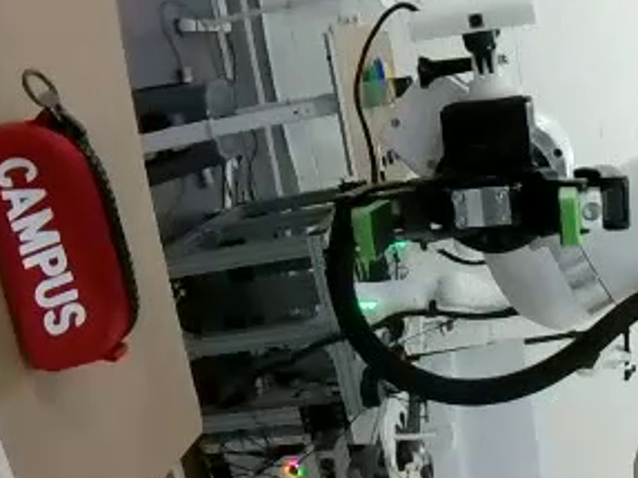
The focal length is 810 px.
Ranking point (x=170, y=105) and point (x=45, y=196) by depth, the farther comes out as point (x=170, y=105).
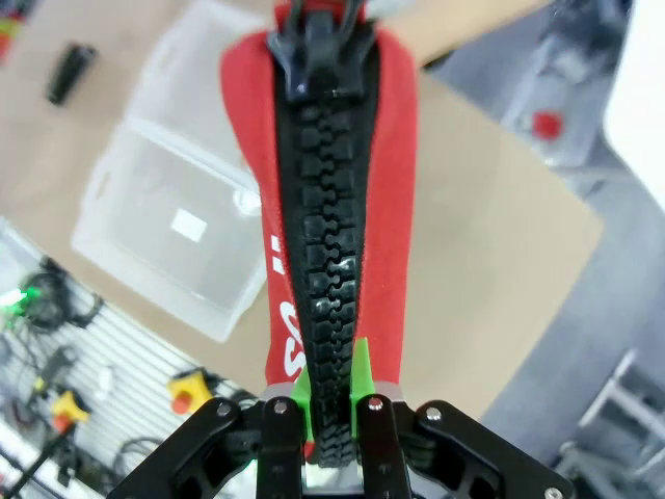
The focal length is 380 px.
Ranking point (x=519, y=25) and point (x=96, y=85) by depth, the farther comes out as point (x=519, y=25).
